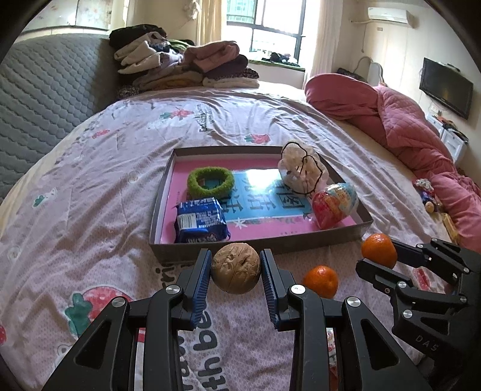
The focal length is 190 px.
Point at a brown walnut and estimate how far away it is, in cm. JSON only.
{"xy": [235, 268], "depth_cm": 10.4}
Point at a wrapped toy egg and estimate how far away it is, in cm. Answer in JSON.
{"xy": [334, 204], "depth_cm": 22.3}
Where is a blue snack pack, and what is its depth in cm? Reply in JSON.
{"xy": [201, 220], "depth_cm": 20.9}
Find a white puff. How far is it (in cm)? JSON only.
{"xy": [301, 168], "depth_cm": 31.0}
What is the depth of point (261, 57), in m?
2.270
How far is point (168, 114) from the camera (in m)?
0.537
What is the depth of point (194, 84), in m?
1.013
